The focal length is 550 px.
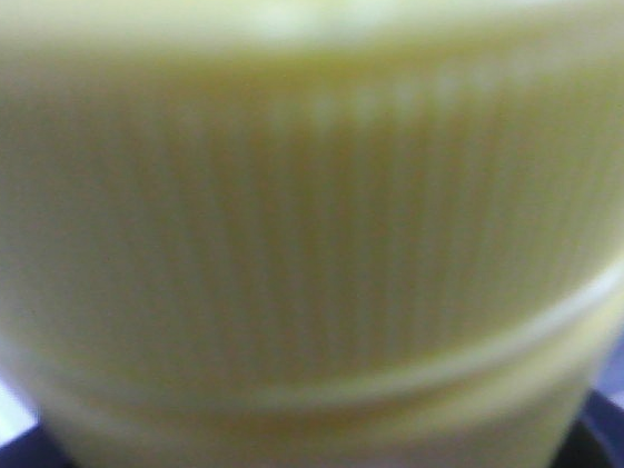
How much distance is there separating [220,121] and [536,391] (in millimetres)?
46

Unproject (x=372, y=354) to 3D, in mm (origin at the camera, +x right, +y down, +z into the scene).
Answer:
(10, 20, 94)

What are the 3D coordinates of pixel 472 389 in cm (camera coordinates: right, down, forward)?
(1.8, 1.7, 6.2)

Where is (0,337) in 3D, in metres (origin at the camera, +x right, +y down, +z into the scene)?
(-0.036, 0.012, 0.064)

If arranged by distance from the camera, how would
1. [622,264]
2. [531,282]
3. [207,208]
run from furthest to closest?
1. [622,264]
2. [531,282]
3. [207,208]

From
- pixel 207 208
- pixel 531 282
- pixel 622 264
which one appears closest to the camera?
pixel 207 208

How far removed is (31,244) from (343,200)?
35 millimetres

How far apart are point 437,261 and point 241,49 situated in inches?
1.35

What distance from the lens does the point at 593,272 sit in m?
0.105

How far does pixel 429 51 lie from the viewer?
2.77 inches

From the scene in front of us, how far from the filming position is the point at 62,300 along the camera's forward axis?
6.2 cm

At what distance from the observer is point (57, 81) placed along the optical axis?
0.204 ft

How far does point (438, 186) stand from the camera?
64mm

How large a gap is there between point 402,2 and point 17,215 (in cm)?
5.6

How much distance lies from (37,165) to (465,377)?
53 millimetres

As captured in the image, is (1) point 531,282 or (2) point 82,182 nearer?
(2) point 82,182

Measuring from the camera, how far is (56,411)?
58 millimetres

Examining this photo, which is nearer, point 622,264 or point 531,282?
point 531,282

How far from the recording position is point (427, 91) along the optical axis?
0.217 feet

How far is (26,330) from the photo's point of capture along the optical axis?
6.3cm

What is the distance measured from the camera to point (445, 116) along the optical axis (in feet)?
0.216

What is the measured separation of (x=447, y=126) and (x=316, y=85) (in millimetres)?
17
